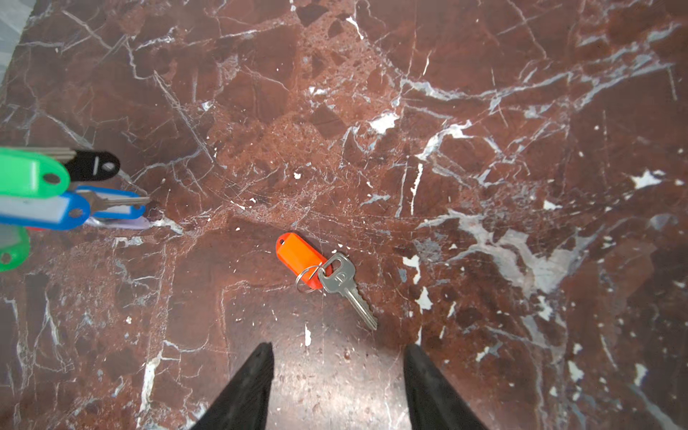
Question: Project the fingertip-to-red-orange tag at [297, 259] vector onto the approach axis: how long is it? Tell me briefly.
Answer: 0.085 m in the pointing direction.

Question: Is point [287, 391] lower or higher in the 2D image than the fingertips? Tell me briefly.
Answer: Point [287, 391] is lower in the 2D image.

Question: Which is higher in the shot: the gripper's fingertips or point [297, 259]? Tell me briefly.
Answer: Point [297, 259] is higher in the shot.

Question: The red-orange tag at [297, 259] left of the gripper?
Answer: Yep

